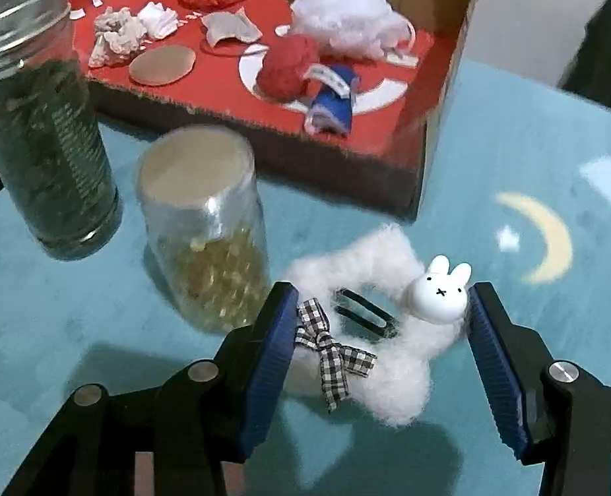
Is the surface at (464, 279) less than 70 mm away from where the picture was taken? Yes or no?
no
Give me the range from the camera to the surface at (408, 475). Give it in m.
0.136 m
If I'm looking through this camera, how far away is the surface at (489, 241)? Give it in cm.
20.5 cm
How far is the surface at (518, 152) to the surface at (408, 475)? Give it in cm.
22.6 cm
